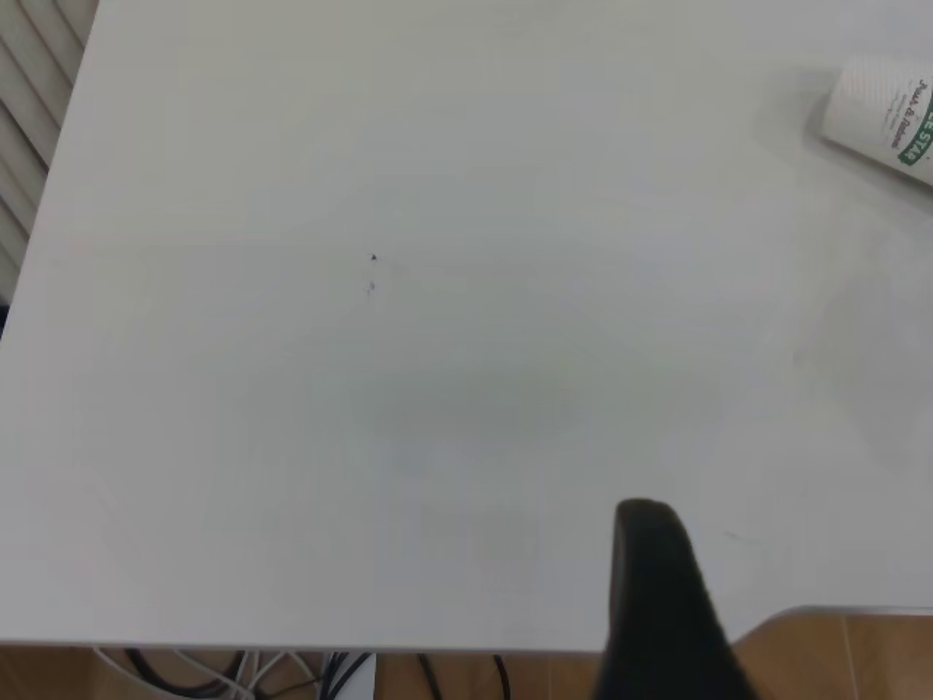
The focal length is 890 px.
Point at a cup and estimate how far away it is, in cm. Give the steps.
Pixel: (882, 118)
Edges: (876, 161), (886, 58)
Apparent span = sqrt((886 - 876)**2 + (161 - 58)**2) = 103 px
Real span ~ 6.1 cm
Depth = focal length * real span / apparent span = 890 * 6.1 / 103 = 52.7 cm
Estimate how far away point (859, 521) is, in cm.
48.3
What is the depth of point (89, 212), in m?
0.580
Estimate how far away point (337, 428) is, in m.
0.512
